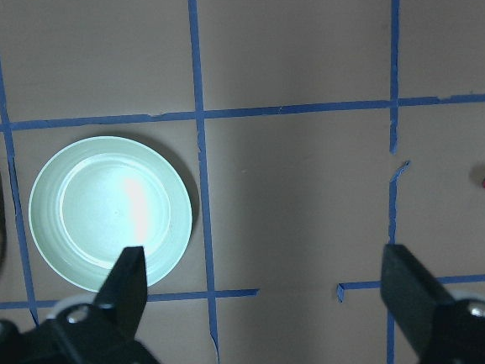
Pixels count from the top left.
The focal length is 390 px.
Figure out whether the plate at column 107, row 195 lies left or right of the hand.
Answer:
Left
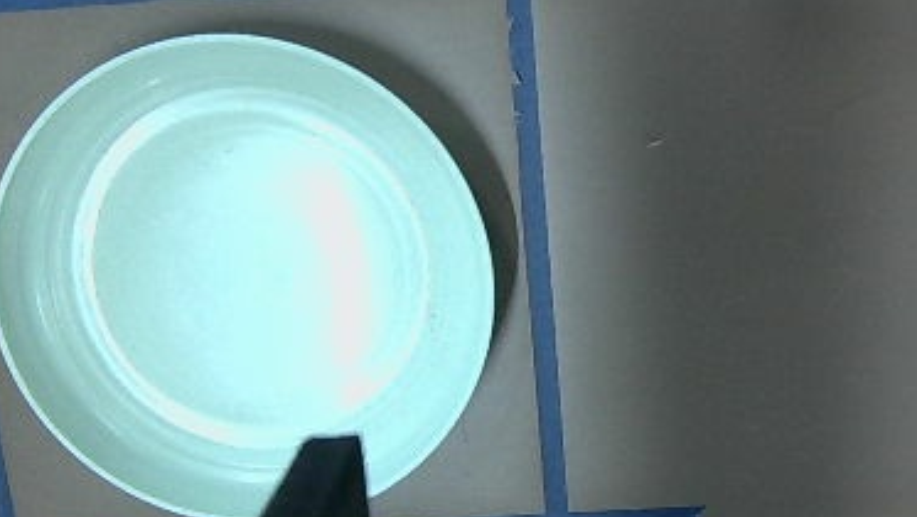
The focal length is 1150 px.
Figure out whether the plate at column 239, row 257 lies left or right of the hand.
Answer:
Left
